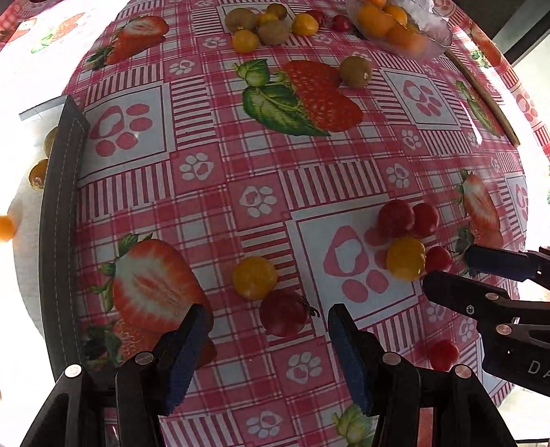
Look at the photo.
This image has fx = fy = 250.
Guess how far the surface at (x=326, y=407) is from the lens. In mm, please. ~113 millimeters
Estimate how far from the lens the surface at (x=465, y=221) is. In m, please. ~0.161 meters
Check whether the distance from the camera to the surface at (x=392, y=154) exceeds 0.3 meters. Nope
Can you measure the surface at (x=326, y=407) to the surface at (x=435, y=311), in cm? ~9.4 centimeters
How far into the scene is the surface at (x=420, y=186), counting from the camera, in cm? ~16.0 centimeters
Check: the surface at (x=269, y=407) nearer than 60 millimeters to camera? Nope
